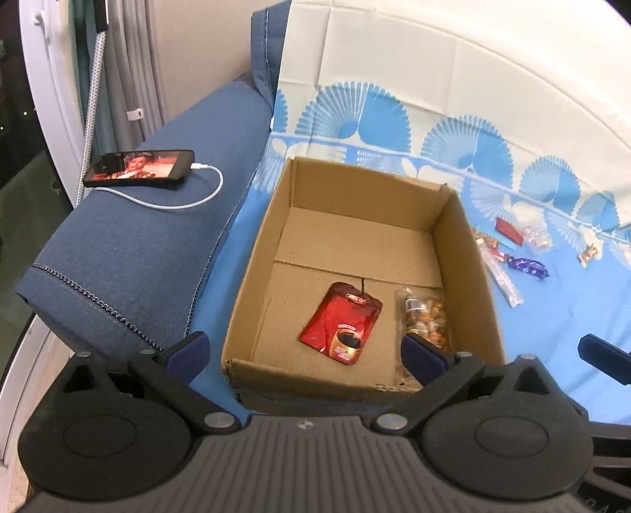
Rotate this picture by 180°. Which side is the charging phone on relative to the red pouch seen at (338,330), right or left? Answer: right
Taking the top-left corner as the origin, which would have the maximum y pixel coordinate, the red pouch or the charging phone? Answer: the red pouch
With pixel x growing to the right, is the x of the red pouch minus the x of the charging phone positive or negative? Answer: positive
